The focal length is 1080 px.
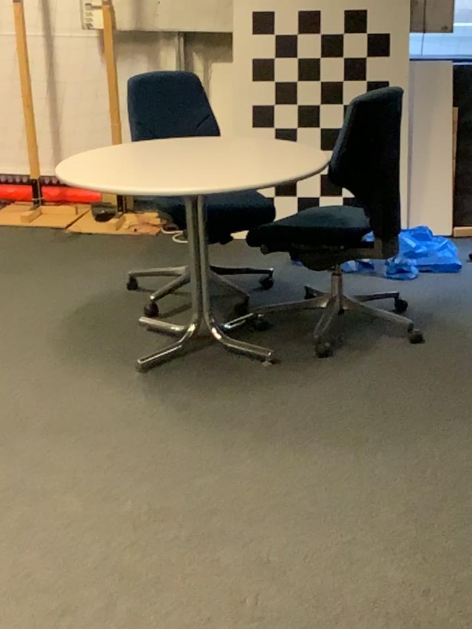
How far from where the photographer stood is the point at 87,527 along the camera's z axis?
2.92 m

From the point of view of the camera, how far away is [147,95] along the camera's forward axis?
4749 millimetres

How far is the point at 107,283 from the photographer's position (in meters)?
4.94

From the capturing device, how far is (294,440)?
11.1 ft

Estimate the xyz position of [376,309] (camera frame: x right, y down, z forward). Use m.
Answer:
(0.59, -0.02, 4.53)

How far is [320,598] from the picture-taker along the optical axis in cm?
258

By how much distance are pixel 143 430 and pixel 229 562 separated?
33.0 inches

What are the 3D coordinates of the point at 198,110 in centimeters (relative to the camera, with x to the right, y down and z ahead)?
(-16, -89, 476)

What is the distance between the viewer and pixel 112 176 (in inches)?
151

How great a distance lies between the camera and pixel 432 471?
3.16m

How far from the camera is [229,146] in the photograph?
4.10 meters

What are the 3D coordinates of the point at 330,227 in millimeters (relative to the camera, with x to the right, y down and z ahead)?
(376, -346, 4277)

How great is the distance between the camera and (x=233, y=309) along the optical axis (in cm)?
455
